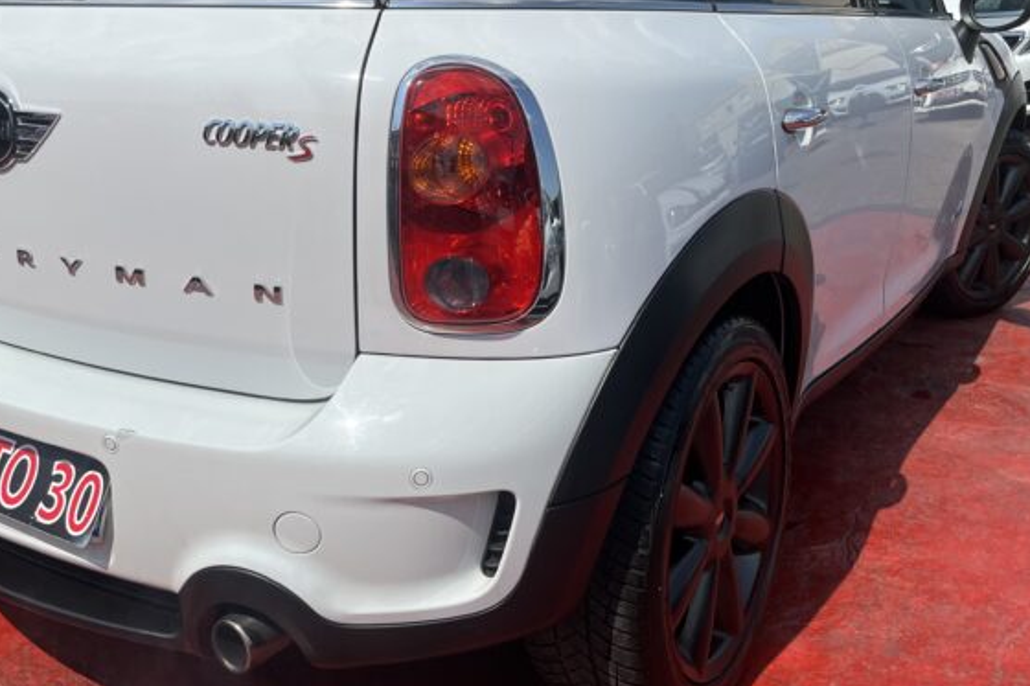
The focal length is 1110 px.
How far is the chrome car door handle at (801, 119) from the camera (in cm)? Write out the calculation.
Edge pixels: (780, 124), (828, 114)
True size ≈ 8.3 cm
Size in the image = sqrt((828 - 780)^2 + (124 - 114)^2) = 49 px
Depth = focal length * true size / size in the image = 1110 * 8.3 / 49 = 188.0 cm
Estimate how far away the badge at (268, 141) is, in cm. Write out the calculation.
Edge pixels: (203, 126), (316, 147)
True size ≈ 13.8 cm
Size in the image = sqrt((316 - 203)^2 + (147 - 126)^2) = 115 px
Depth = focal length * true size / size in the image = 1110 * 13.8 / 115 = 133.2 cm
